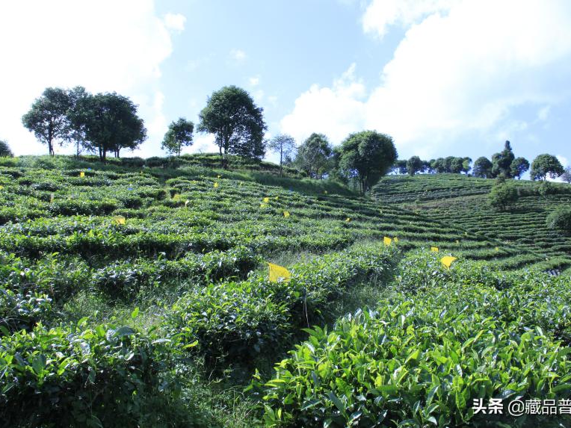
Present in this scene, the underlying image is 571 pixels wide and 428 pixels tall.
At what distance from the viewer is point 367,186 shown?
4293 centimetres

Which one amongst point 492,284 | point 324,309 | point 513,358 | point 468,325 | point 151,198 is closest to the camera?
point 513,358

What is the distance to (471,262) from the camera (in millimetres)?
9691

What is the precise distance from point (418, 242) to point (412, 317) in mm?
15322

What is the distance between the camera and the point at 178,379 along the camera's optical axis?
3.36 meters

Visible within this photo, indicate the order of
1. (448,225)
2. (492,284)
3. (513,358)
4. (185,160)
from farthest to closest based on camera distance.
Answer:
(185,160) > (448,225) > (492,284) > (513,358)

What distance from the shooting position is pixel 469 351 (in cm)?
352

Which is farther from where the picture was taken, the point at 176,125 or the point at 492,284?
the point at 176,125

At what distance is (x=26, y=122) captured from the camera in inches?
1438

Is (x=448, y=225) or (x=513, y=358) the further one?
(x=448, y=225)

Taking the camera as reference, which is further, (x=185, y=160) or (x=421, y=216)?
(x=185, y=160)

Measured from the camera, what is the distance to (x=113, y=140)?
30.4 m

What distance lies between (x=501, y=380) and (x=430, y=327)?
3.27ft

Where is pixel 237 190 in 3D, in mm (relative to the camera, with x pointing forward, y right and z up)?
(20906, -2923, 1402)

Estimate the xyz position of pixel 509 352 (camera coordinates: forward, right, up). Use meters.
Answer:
(3.33, 2.14, -1.32)

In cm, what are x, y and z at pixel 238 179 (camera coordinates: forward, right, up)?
(2668, -362, 265)

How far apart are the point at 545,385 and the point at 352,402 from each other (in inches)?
70.6

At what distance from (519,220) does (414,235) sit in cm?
3081

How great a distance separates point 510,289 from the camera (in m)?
6.61

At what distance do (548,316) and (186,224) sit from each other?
9130mm

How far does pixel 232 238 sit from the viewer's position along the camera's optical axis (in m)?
9.49

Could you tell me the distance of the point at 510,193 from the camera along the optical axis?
47.5m

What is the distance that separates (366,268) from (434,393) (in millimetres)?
5574
